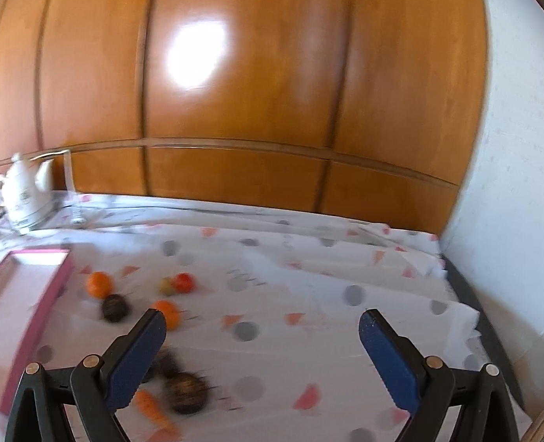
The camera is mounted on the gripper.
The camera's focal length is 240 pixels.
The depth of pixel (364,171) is 477 mm.
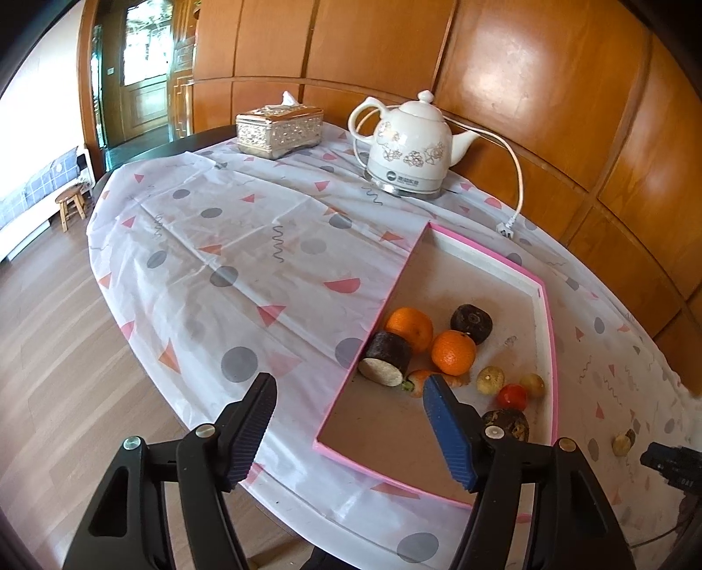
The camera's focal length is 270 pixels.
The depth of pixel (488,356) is 240 mm.
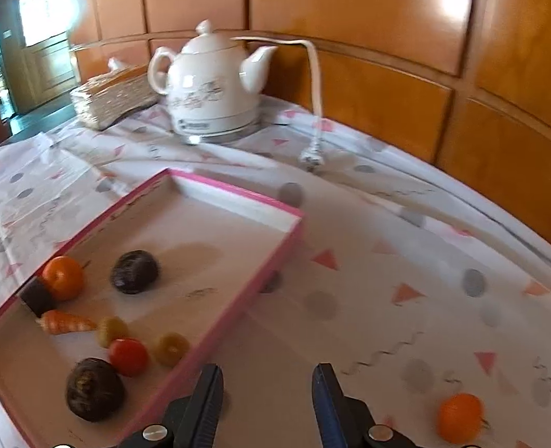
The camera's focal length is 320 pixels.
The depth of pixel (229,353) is 225 mm.
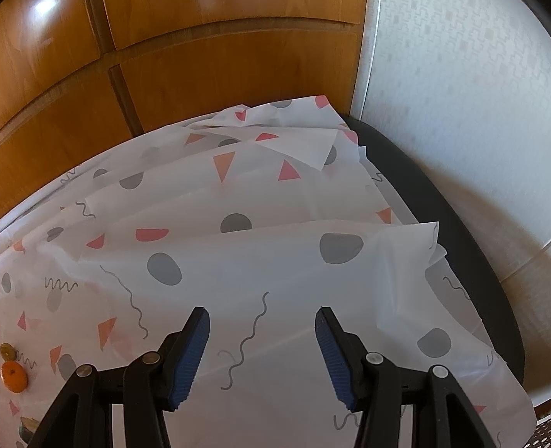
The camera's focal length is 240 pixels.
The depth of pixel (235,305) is 173 mm.
